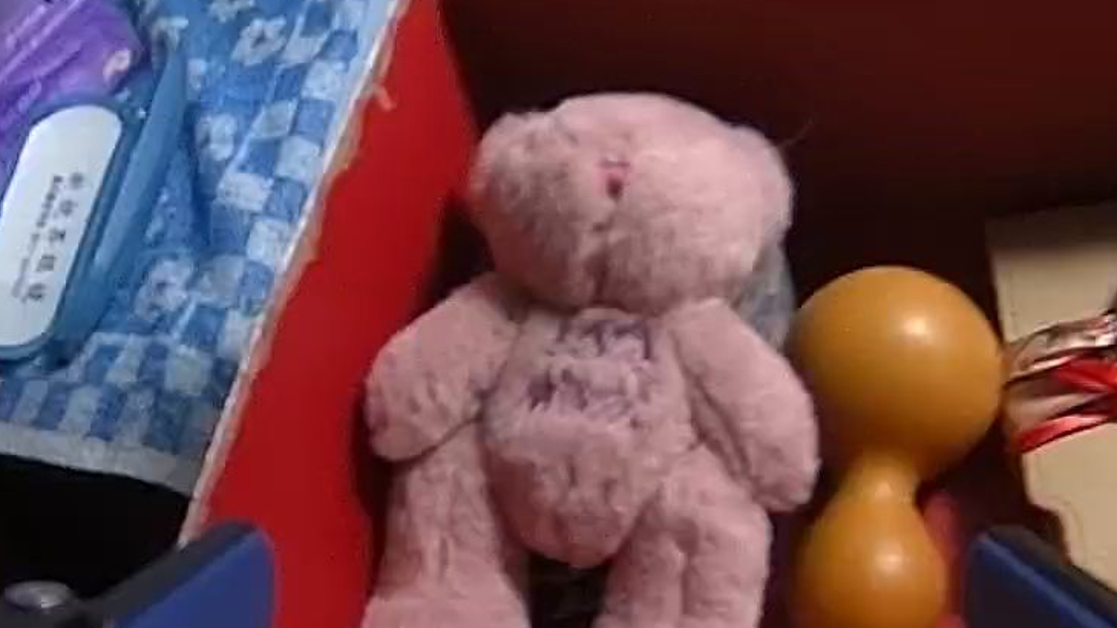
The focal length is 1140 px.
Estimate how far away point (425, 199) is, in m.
0.283
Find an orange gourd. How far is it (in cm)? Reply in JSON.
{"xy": [878, 451], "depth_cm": 26.9}
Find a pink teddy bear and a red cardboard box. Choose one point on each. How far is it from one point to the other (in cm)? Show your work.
Pink teddy bear: pixel (593, 392), depth ≈ 24.4 cm
Red cardboard box: pixel (348, 297), depth ≈ 24.9 cm
Gap in the image plane ≈ 5.8 cm
Depth gap = 24.9 - 24.4 = 0.5 cm
Total distance = √(gap in the image plane² + depth gap²) = √(5.8² + 0.5²) = 5.8 cm
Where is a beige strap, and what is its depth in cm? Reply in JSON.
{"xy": [1099, 467], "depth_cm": 25.5}
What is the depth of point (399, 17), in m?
0.271
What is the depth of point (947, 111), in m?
0.293
